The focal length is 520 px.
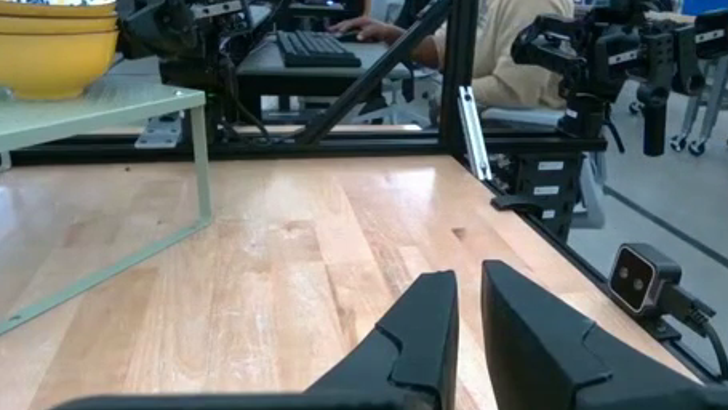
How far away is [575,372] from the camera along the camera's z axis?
6.0 cm

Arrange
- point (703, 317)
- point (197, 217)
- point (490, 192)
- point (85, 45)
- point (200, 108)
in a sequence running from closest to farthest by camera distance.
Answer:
1. point (703, 317)
2. point (85, 45)
3. point (200, 108)
4. point (197, 217)
5. point (490, 192)

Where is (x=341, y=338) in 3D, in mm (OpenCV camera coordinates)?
(-15, 97, 384)

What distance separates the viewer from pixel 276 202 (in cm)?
61.6

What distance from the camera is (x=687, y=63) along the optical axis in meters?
0.588

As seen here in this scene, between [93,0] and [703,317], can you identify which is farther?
[93,0]

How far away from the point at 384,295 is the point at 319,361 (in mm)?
97

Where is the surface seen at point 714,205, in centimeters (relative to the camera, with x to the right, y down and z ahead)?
(169.2, 0.5, 233.9)

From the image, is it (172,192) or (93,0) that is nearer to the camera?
(93,0)

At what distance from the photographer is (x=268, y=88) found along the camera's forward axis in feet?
3.261

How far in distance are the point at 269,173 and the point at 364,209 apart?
165mm

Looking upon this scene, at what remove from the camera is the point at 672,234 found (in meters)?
2.044

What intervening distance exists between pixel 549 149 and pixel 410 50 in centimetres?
27.9

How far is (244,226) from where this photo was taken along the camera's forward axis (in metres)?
0.554

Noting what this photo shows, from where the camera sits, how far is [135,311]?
0.411 m

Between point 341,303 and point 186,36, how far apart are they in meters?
0.310

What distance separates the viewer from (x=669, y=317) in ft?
1.278
